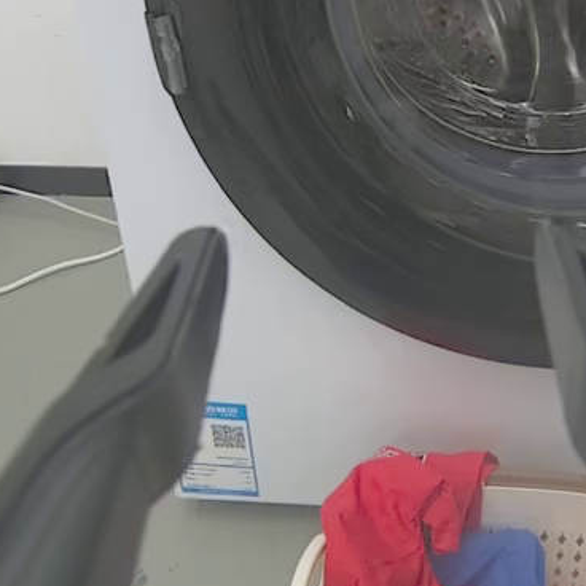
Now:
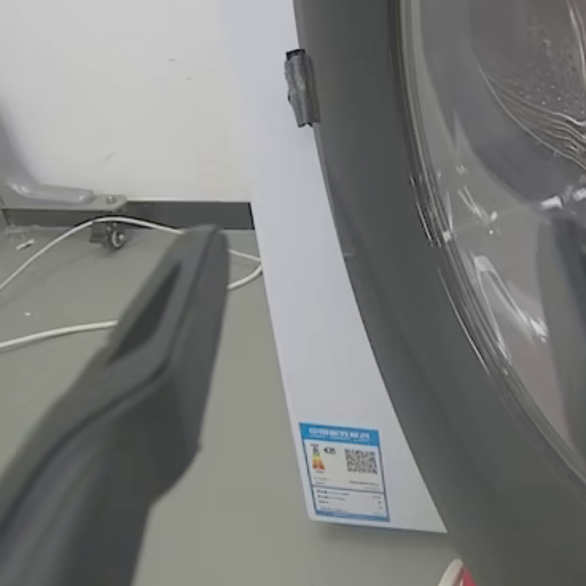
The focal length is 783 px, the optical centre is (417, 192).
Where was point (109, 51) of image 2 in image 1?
out of view
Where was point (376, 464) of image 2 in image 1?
[244, 438]
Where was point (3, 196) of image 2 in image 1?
out of view
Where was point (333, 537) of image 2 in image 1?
[199, 513]
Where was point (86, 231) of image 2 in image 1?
out of view
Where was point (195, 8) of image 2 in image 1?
out of view
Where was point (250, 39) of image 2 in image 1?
out of view
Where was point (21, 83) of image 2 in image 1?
out of view
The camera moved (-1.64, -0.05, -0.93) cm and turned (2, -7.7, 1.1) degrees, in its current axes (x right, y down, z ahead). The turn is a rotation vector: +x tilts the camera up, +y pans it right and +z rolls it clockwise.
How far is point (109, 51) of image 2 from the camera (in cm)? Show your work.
Match in image 1: out of view, so can't triangulate
Depth ≈ 119.7 cm
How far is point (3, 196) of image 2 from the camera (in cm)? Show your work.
Match in image 1: out of view, so can't triangulate
Depth ≈ 131.6 cm
